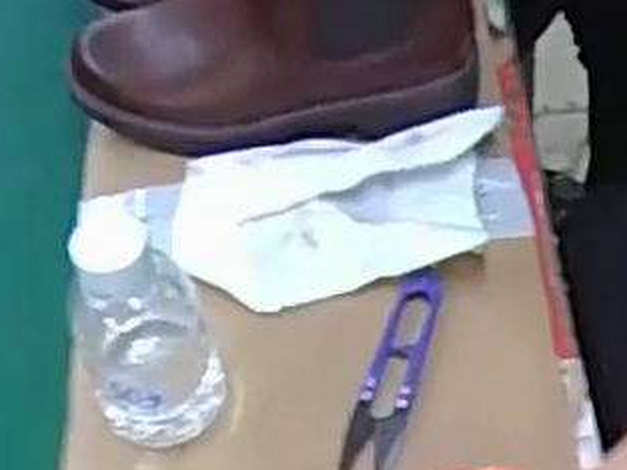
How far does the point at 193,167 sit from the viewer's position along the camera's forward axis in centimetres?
68.5

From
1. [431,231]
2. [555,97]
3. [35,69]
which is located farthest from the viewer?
[555,97]

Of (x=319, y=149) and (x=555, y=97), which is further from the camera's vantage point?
(x=555, y=97)

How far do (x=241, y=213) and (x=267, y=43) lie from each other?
94mm

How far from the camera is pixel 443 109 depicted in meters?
0.692

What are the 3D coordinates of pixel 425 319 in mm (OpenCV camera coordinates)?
(56, 42, 619)

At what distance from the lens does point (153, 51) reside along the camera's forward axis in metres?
0.688

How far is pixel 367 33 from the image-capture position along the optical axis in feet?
2.137

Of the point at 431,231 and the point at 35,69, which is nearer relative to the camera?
the point at 431,231

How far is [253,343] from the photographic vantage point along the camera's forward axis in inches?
25.03

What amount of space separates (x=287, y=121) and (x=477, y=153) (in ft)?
0.353

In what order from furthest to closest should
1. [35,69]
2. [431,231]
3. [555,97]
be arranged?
[555,97], [35,69], [431,231]

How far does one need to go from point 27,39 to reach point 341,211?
10.13 inches

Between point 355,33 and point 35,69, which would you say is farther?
point 35,69

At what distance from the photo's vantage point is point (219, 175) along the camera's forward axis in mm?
684

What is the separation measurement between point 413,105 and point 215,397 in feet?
0.670

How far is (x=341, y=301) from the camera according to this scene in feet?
2.120

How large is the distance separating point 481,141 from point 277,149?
4.48 inches

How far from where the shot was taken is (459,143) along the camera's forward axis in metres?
0.682

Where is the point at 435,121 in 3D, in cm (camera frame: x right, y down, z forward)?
(6.8, -6.4, 68.7)

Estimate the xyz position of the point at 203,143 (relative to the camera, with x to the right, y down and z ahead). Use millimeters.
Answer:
(-63, -52, 702)

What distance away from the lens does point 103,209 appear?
0.688 meters

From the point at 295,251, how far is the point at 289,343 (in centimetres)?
4.8
